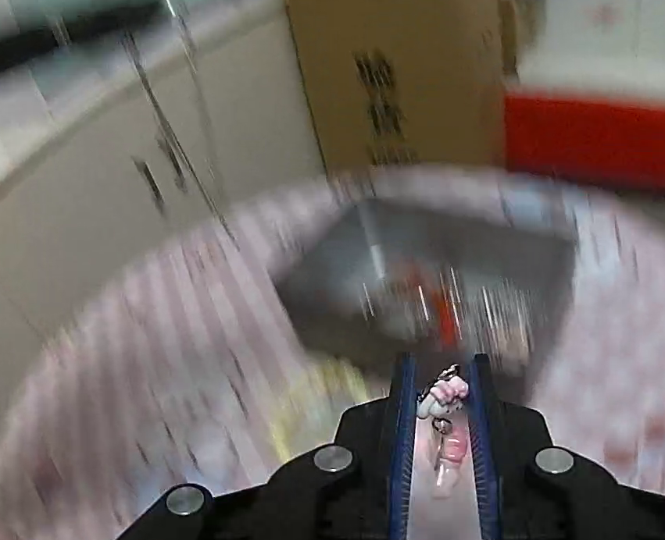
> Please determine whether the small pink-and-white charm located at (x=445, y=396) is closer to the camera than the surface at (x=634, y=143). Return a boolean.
True
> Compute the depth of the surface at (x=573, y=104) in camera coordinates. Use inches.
46.5 inches
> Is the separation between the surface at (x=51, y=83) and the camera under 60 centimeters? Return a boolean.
False
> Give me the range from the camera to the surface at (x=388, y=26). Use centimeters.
96.0 centimeters
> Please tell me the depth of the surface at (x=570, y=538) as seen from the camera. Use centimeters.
5.7 centimeters
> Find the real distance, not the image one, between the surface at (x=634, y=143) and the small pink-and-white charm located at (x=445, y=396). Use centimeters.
137.7 centimeters
